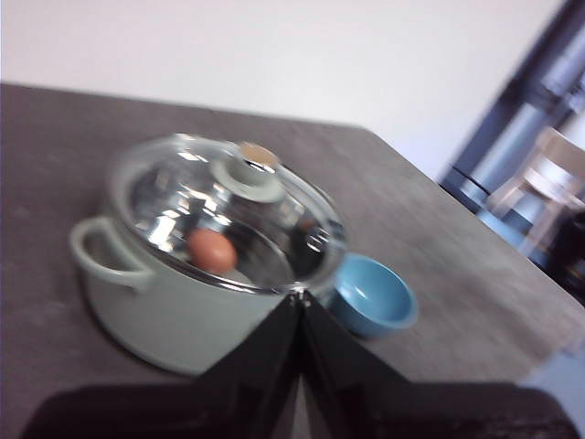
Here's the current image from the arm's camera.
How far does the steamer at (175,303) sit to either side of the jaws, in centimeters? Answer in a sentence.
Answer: Compared with the fingertips, the steamer at (175,303) sits off to the side by 9.7 centimeters left.
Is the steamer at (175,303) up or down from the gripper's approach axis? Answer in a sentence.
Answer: In the gripper's frame, pointing straight at the steamer at (175,303) requires the gripper to move down.
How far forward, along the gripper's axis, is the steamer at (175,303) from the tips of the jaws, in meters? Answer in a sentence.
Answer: For the fingertips to be even with the steamer at (175,303), the arm must advance 0.166 meters.
